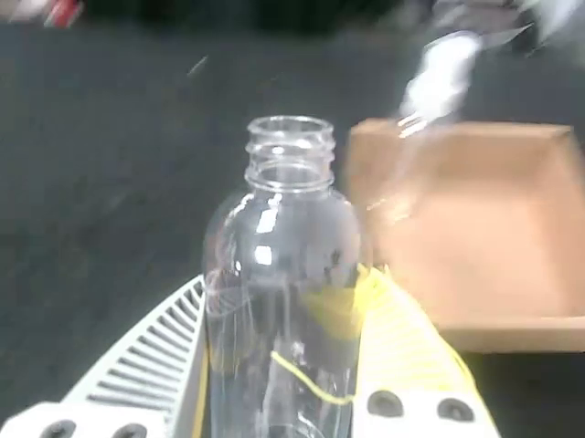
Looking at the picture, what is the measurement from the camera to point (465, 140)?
1.073 ft

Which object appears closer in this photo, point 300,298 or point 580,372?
point 300,298

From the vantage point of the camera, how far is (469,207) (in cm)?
35.0

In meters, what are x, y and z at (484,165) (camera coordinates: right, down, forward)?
(0.166, -0.039, 0.342)

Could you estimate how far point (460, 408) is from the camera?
0.077 m

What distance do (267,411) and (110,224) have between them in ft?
0.870

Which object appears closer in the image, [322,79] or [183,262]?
[183,262]

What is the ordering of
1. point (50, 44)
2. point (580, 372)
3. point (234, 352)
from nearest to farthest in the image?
point (234, 352)
point (580, 372)
point (50, 44)

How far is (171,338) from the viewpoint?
3.77 inches

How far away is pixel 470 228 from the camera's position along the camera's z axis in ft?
1.111

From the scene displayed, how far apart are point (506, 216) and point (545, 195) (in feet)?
0.107

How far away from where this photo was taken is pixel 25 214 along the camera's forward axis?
335 millimetres

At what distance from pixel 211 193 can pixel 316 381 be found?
0.259 m

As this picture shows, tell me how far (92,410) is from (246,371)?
4.0 centimetres

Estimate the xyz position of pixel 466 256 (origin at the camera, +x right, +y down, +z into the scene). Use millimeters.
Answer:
(143, 34, 324)

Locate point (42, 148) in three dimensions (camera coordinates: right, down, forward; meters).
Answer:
(-0.214, -0.058, 0.373)

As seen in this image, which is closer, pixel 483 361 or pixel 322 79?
pixel 483 361

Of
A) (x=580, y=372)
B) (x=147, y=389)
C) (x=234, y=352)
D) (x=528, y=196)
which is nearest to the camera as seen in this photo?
(x=147, y=389)

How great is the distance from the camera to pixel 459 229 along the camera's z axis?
13.30 inches

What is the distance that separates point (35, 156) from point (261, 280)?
0.350 m

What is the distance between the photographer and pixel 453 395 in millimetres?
77

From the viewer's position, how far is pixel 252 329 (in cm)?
10.1

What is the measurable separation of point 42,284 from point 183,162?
0.143 m
